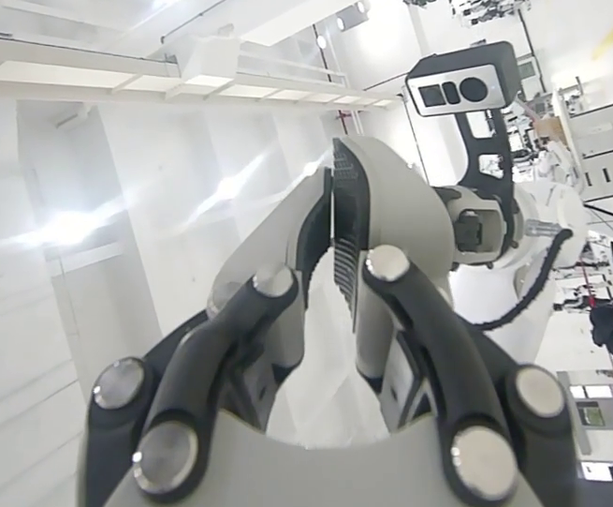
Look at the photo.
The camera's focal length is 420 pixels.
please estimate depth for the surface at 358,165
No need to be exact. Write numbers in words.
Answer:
ten centimetres
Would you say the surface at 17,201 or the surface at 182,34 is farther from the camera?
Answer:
the surface at 182,34
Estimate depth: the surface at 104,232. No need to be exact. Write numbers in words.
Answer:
four hundred ninety-five centimetres
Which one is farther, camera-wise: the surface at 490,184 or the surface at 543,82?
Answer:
the surface at 543,82
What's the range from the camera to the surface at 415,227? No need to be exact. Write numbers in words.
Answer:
ten centimetres
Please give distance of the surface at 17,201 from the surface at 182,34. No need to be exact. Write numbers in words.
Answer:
three hundred five centimetres
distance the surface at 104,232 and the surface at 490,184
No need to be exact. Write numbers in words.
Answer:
five hundred twenty-six centimetres
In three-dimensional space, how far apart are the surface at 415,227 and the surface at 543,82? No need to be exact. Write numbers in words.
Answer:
six hundred fifty-seven centimetres
